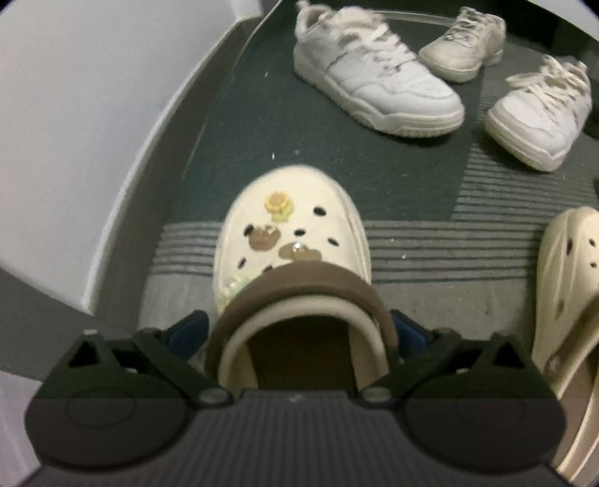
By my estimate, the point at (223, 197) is 26.3 cm from the camera.
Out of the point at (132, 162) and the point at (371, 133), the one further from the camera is the point at (371, 133).
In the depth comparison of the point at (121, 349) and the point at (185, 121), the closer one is the point at (121, 349).
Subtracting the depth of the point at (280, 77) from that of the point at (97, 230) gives -16.8 cm.
